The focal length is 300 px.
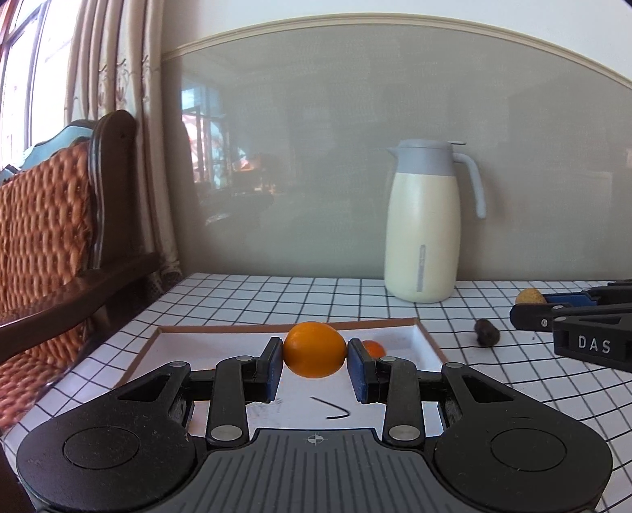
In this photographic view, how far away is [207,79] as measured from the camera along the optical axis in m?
0.580

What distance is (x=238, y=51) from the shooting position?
55.2 centimetres

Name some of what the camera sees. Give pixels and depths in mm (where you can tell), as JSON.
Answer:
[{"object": "small orange mandarin", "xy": [375, 348]}, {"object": "large round orange fruit", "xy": [314, 349], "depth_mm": 137}]

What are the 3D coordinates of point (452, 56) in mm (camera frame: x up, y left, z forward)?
(422, -283, 486)

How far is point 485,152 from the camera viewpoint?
53.4cm

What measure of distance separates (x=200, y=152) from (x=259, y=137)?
145mm

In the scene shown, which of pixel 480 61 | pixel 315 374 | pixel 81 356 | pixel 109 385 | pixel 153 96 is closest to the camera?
pixel 315 374

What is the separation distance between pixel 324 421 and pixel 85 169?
2.128ft

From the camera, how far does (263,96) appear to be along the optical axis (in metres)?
0.577

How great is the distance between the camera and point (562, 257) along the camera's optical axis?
0.552 meters

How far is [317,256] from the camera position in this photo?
2.149ft

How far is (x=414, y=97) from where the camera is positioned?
1.738 feet

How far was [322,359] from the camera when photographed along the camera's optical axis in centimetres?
13.7

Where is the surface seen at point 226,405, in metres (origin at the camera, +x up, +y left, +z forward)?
(-0.039, 0.023, 0.070)

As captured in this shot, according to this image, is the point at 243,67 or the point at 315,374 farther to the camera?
the point at 243,67

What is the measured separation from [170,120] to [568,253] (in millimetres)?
1010

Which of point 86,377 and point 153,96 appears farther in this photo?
point 153,96

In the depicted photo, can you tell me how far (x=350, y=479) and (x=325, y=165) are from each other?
0.600 metres
